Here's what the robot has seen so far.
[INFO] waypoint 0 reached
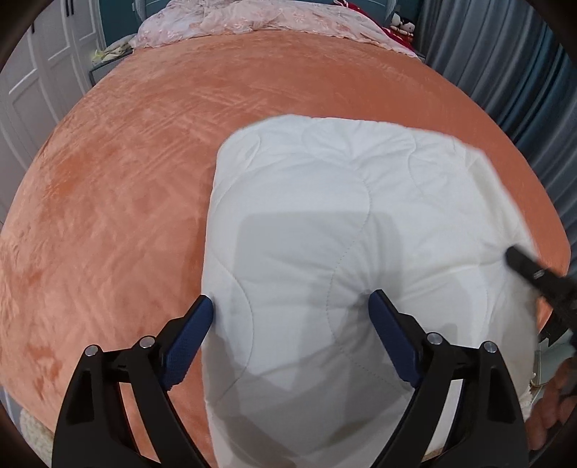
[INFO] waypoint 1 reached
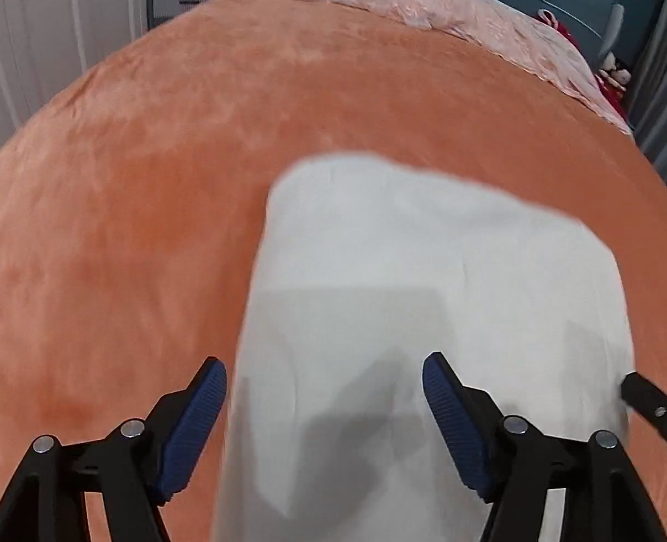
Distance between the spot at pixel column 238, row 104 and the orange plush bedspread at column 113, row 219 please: approx. 22.1 cm
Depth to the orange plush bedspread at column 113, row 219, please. approx. 24.0 cm
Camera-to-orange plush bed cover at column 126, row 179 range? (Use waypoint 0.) approx. 23.2 cm
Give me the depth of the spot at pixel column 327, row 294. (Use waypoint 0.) approx. 11.6 cm
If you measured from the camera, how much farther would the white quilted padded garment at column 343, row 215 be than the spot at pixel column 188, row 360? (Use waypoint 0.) approx. 6.0 cm
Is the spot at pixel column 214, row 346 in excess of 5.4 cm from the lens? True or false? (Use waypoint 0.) true
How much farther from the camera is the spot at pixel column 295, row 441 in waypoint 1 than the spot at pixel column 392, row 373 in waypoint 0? 2.3 cm
